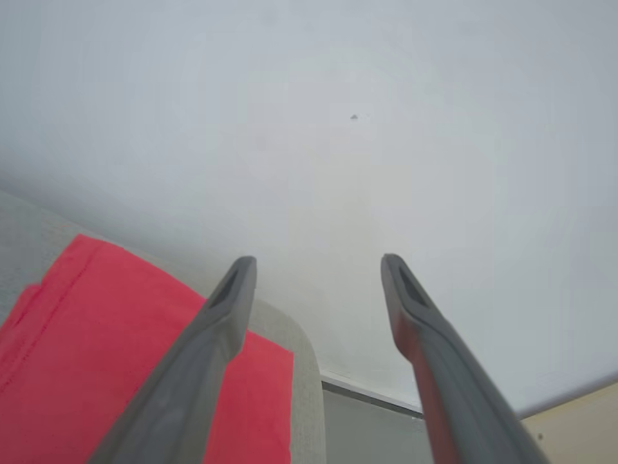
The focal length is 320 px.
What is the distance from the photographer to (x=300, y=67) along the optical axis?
34.3 centimetres

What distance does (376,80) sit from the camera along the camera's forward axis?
0.347 metres

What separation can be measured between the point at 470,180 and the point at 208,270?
0.397m

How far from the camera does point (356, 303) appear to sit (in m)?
0.531

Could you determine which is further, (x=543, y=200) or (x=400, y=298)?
(x=543, y=200)

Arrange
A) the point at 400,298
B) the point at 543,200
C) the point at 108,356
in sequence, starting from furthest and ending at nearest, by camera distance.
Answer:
the point at 543,200 > the point at 108,356 > the point at 400,298

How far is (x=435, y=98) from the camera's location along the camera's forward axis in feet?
1.161

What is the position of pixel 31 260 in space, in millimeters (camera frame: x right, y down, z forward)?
(-227, 23, 265)

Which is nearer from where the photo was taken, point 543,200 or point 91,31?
point 91,31

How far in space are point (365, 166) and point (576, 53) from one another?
251 millimetres

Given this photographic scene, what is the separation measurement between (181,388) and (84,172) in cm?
44.2

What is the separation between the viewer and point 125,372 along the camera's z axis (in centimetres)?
19.5

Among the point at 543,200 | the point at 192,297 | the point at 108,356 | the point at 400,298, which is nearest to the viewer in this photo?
the point at 400,298

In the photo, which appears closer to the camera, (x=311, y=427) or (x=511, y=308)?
(x=311, y=427)

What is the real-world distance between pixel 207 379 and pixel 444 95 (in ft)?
1.247

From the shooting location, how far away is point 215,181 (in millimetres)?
415

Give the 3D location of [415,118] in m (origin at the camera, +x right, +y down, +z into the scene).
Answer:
(0.123, -0.131, 0.366)

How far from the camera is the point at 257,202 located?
1.413 feet

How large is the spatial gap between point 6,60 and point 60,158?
108mm

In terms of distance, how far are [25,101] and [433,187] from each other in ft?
1.595

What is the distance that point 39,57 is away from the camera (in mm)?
342

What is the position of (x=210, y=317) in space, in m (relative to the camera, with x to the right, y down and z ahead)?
(-0.025, 0.022, 0.082)

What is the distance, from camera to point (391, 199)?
1.389 ft
